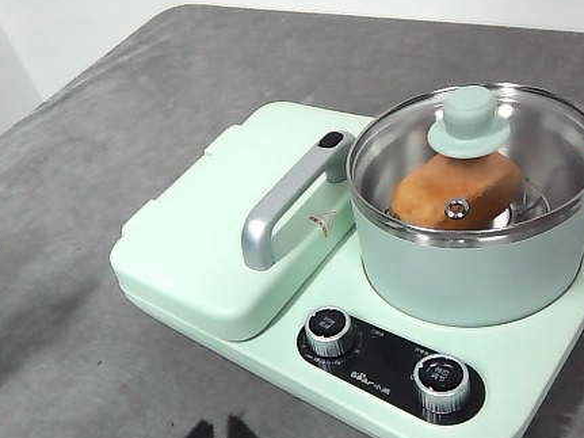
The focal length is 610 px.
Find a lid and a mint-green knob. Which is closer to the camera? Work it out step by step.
Lid: pixel (176, 261), depth ≈ 50.9 cm
Mint-green knob: pixel (472, 129), depth ≈ 37.9 cm
Comparison: 37.9 < 50.9
Closer: mint-green knob
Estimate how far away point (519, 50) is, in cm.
70.6
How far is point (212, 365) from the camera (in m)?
0.536
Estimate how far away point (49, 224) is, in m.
0.747
